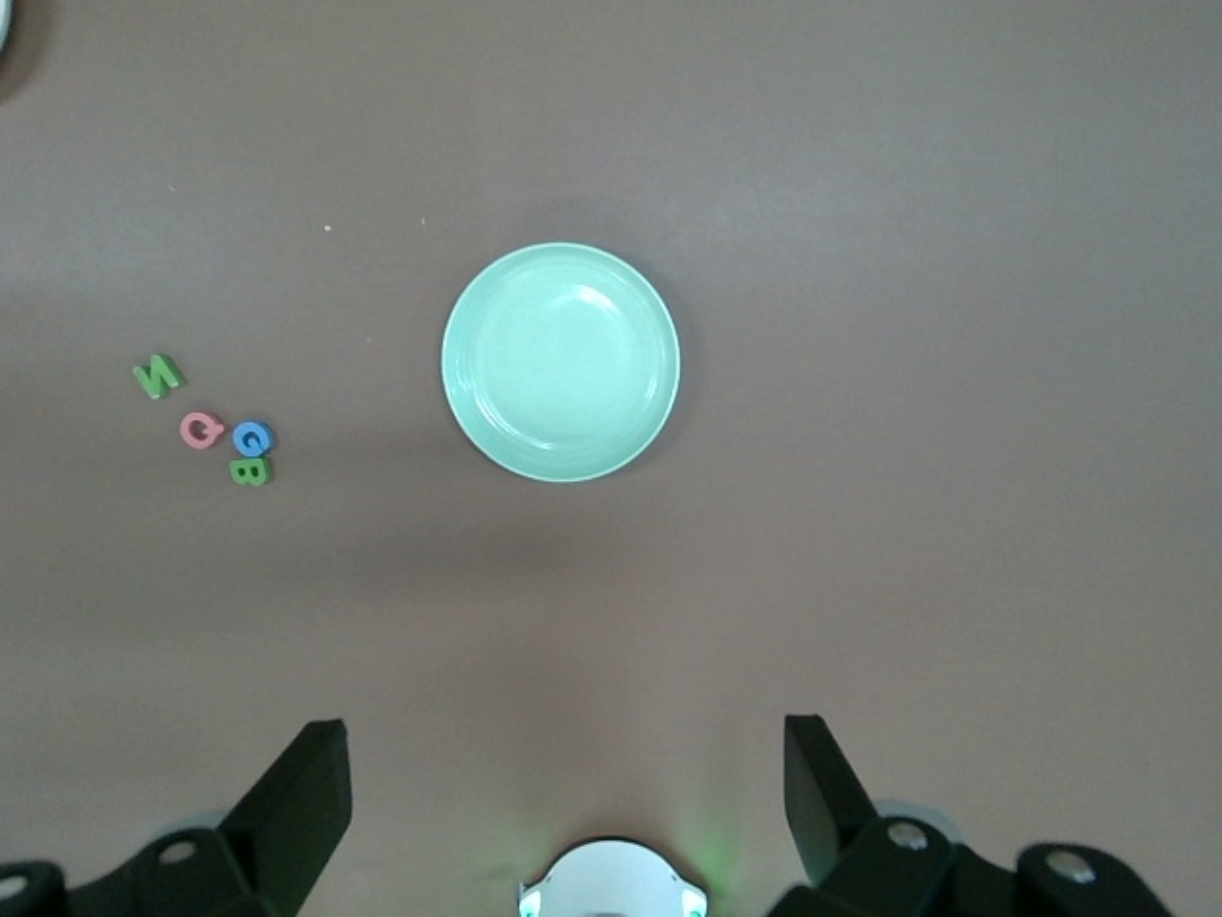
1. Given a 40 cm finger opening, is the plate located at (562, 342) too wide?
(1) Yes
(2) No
2
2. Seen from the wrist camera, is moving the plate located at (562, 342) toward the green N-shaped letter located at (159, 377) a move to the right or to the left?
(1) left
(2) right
1
